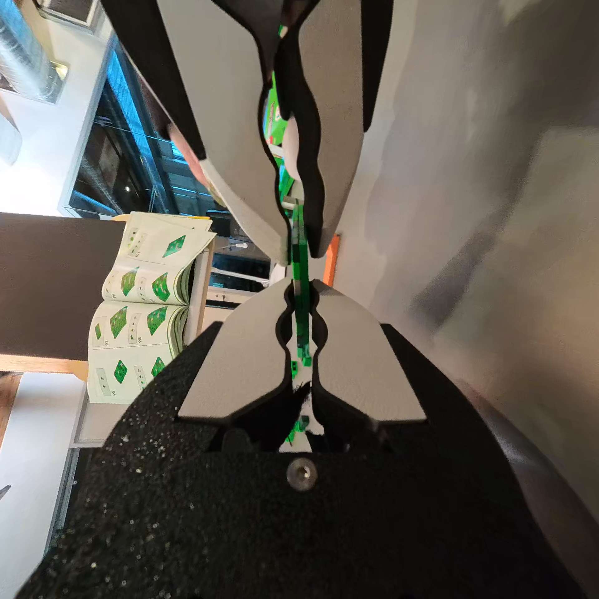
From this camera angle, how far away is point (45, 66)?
7.572 feet

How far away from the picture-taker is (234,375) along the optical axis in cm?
7.5

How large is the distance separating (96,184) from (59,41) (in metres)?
1.529

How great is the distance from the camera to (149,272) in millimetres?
455

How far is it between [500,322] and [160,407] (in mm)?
122

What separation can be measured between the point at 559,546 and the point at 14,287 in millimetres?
771

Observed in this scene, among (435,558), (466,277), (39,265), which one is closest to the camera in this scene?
(435,558)

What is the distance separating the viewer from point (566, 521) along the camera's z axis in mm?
74

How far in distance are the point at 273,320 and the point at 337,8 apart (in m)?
0.109

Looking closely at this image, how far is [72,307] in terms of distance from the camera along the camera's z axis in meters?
0.487

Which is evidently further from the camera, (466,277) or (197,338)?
(466,277)

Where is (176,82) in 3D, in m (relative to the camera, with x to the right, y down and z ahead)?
(-0.038, -0.067, 0.078)

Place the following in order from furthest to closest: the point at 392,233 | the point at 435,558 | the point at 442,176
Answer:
the point at 392,233 > the point at 442,176 > the point at 435,558

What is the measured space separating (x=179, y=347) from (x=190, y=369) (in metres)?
0.414

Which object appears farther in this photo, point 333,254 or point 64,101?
point 64,101

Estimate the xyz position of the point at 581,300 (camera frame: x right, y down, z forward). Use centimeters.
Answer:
(8.7, 0.0, 7.8)

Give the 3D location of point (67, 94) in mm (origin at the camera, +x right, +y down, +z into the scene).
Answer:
(-2295, -2024, 2487)

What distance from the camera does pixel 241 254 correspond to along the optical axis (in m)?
4.056

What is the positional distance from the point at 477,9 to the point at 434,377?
0.190m

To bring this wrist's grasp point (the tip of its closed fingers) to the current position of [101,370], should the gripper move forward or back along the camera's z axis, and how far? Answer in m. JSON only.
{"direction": "forward", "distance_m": 0.311}

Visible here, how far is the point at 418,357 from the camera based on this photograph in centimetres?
8.1

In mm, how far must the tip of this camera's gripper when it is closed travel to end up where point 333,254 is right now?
130

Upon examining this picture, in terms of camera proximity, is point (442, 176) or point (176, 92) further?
point (442, 176)

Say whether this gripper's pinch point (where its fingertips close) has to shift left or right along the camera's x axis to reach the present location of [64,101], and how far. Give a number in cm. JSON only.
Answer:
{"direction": "left", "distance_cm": 230.8}

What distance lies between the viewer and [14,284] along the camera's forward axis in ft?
1.629

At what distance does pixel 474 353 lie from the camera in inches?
4.26

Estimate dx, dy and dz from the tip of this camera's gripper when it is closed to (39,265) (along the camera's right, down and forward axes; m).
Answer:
(-0.523, -0.058, 0.361)
